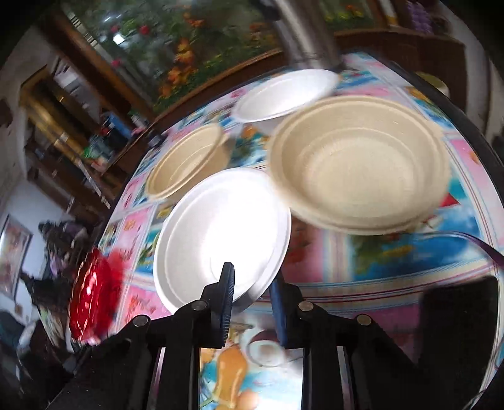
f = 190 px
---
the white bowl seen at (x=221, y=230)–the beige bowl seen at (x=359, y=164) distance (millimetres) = 154
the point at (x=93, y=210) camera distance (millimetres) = 2774
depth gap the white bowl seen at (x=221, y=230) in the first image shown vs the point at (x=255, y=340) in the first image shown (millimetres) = 54
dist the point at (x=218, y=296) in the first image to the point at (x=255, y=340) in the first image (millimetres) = 78
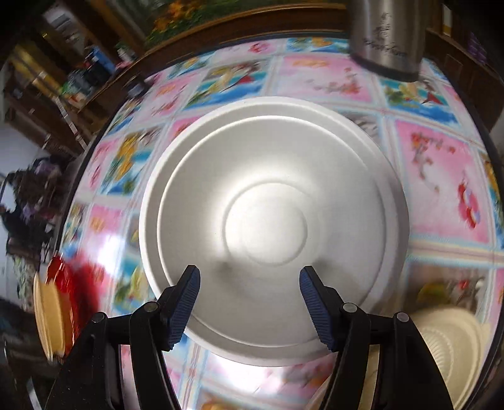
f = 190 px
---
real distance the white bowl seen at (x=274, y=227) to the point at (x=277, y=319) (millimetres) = 67
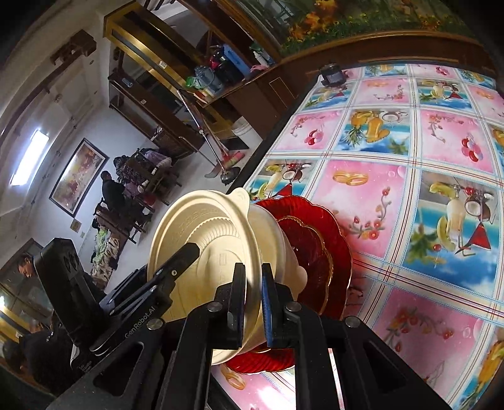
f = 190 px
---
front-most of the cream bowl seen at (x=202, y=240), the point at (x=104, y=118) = cream bowl seen at (x=202, y=240)
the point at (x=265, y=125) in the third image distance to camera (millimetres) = 1602
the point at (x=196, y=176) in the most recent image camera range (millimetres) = 2815
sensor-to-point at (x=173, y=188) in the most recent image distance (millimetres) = 3179
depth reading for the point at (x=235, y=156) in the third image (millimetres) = 2180
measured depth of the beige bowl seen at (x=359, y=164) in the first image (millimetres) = 164
